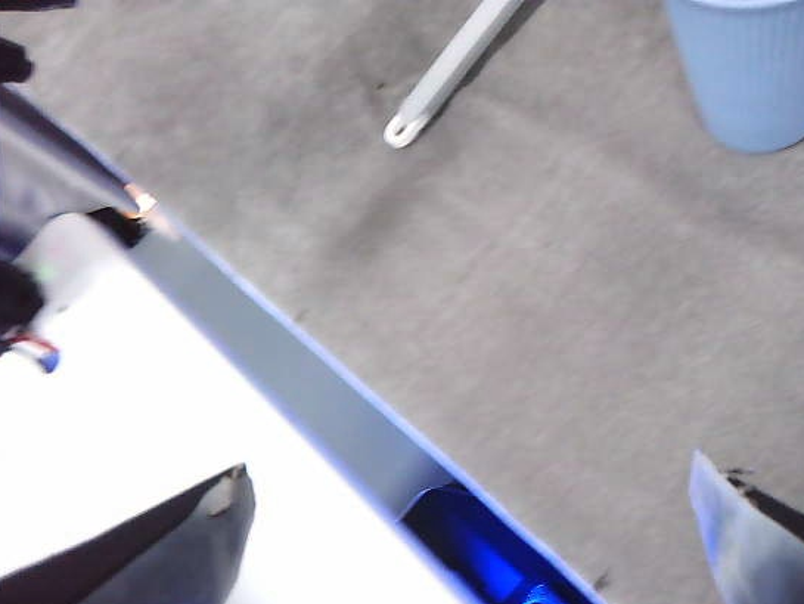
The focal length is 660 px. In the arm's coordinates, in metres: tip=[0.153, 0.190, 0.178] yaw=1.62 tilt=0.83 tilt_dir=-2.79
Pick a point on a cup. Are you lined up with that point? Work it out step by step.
Cup: pixel (761, 67)
Where the gripper would land if lowered vertically: (598, 567)
Error right in the picture ≈ 0.085 m
Error up in the picture ≈ 0.173 m
Picture right, in the arm's axes = (cos(yaw), sin(yaw)) = (cos(1.62), sin(1.62)) = (-0.049, 0.999)
Picture up, in the arm's axes = (-sin(yaw), cos(yaw)) = (-0.999, -0.049)
Move = error right × picture right + error up × picture up = 0.085 × (-0.049, 0.999) + 0.173 × (-0.999, -0.049) = (-0.177, 0.076) m
Target = tip + move = (0.153, 0.190) + (-0.177, 0.076) = (-0.024, 0.266) m
Distance to move = √((-0.177)² + 0.076²) = 0.193 m
Lined up (within 0.02 m)? 0.193 ≥ 0.02, so no
